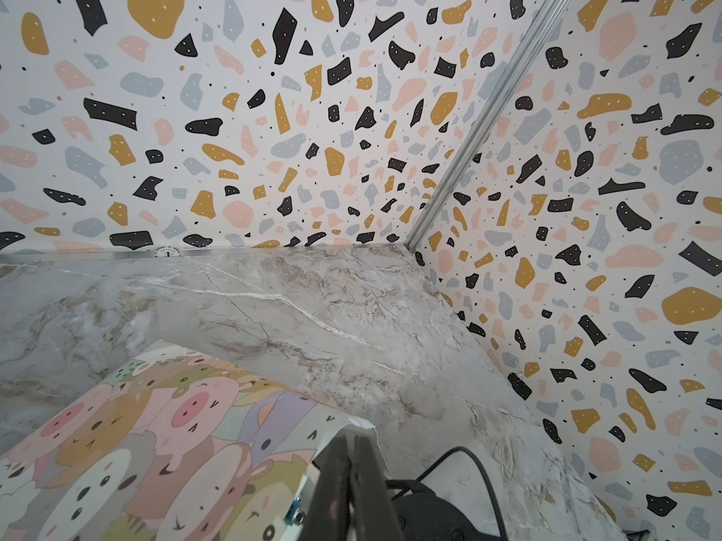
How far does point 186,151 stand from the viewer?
1.518 feet

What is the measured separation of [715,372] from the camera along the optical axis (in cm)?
47.6

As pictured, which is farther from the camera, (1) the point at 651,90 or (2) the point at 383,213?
(2) the point at 383,213

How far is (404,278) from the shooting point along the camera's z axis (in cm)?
75.8

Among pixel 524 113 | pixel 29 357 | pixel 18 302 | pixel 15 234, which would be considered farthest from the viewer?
pixel 524 113

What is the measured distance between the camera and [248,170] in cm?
53.1

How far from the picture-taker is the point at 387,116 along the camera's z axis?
59.5cm

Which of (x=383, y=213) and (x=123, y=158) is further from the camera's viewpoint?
(x=383, y=213)

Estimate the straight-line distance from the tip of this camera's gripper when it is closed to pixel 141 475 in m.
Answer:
0.16

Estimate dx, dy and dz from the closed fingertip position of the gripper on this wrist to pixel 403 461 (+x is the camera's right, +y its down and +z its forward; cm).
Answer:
(6.4, 20.8, 34.2)

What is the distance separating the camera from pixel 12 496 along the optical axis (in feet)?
0.59

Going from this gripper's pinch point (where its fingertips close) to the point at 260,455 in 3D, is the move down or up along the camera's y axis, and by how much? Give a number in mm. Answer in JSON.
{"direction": "down", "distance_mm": 38}

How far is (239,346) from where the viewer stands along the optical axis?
1.490 feet

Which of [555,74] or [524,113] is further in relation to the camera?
[524,113]

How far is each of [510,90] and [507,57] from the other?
5.7 cm

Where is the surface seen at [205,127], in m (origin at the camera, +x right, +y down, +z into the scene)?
(-0.232, -0.196, 0.455)

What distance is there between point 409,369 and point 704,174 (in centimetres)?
53.9

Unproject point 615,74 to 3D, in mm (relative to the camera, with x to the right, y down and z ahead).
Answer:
(439, -316, 549)

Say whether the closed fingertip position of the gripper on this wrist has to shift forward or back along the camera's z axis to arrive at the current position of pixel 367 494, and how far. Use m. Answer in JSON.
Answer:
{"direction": "back", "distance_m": 0.023}

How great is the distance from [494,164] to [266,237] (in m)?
0.54

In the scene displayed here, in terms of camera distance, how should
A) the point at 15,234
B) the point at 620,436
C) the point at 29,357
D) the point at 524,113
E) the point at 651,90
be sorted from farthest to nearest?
the point at 524,113 > the point at 620,436 > the point at 651,90 > the point at 15,234 > the point at 29,357

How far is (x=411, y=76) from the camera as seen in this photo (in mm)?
564

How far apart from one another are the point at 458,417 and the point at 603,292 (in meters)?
0.35

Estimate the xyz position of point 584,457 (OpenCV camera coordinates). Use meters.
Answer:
(0.459, 0.361, 0.613)

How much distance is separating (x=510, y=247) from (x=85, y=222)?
801mm

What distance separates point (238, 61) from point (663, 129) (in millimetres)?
663

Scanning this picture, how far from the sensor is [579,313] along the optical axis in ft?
2.00
